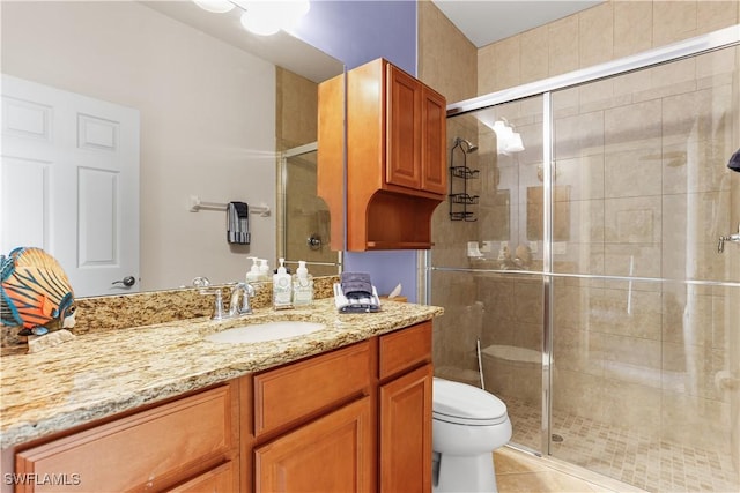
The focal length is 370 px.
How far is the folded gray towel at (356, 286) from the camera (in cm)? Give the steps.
Edge pixels: (340, 285), (372, 285)
Actual size ≈ 12.7 cm
Size in the image = 372 - 340 = 32 px
Depth = focal length * actual size / size in the image = 370 * 12.7 / 32 = 146.8 cm
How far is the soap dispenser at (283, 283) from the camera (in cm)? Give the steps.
Edge pixels: (281, 257), (281, 309)
Actual size ≈ 19.7 cm
Size in the image = 309 - 257 = 52 px
Depth = focal length * actual size / size in the image = 370 * 19.7 / 52 = 140.2 cm
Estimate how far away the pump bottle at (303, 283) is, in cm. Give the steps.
Edge pixels: (303, 260), (303, 305)
Actual size ≈ 18.4 cm
Size in the image = 305 - 260 = 45 px
Depth = focal length * actual size / size in the image = 370 * 18.4 / 45 = 151.3 cm
